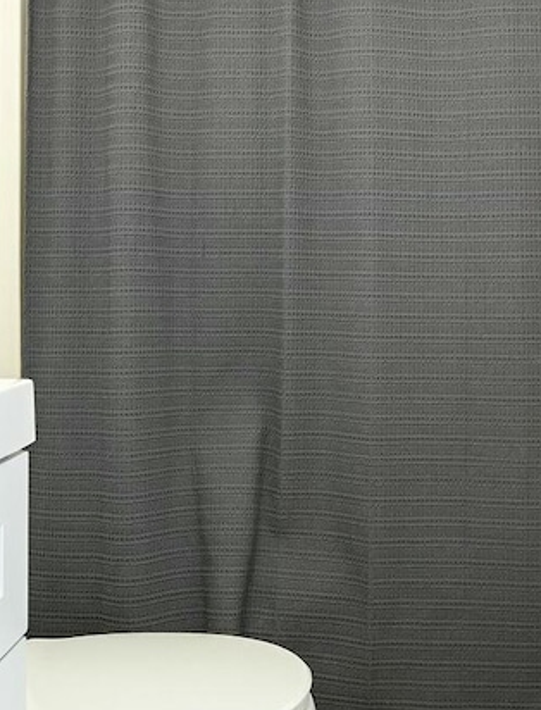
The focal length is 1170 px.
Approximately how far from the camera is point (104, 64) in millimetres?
2363

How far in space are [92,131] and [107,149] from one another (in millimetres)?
57

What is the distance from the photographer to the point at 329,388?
233 centimetres

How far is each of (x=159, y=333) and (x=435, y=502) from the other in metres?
0.64

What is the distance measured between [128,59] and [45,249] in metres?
0.41

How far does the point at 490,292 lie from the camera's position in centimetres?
230

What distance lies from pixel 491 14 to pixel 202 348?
870 mm

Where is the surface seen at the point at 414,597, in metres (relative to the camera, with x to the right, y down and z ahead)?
(0.28, 0.48, 2.31)

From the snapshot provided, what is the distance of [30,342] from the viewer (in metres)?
2.35

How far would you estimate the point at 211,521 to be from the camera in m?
2.35

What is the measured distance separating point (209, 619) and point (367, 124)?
3.39 feet

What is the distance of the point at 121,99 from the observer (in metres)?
2.33

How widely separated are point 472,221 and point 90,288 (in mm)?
772

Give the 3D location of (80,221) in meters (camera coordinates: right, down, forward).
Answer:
(-0.38, -0.27, 2.36)

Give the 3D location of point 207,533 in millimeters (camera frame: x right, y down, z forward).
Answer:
(-126, 359, 2355)

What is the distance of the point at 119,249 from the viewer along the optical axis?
2.32m

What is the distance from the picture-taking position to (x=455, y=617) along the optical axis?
2.31 m

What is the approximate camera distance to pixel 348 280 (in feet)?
7.61
